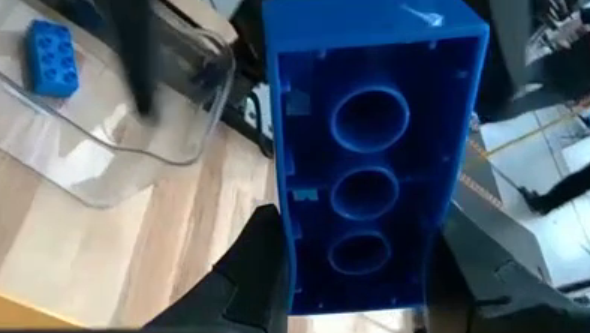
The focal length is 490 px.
Give me the depth of point x=457, y=303.
A) 0.117m B) 0.067m
Answer: B)
Give me the depth of the blue block near x=50, y=56.
A) 0.791m B) 0.406m
Answer: B)
Give me the depth of point x=367, y=26.
A) 0.040m B) 0.071m C) 0.126m D) 0.223m
Answer: B)
Give me the depth of point x=146, y=312.
A) 0.391m B) 0.832m C) 1.771m
Answer: A)
Give me the depth of point x=45, y=125.
A) 0.857m B) 0.399m C) 0.584m
Answer: B)
Give me the depth of point x=163, y=108.
A) 0.262m B) 0.136m C) 0.505m D) 0.071m
Answer: C)
Which is closest to the camera between point x=310, y=323 and point x=41, y=107?
A) point x=41, y=107 B) point x=310, y=323
Answer: A)
